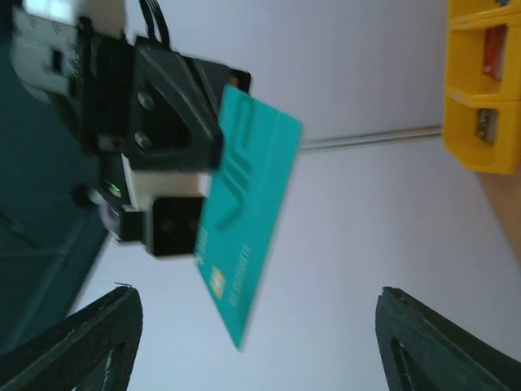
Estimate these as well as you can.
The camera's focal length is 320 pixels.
fingertip offset to the teal card ... left by 0.007m, up by 0.018m, forward by 0.031m
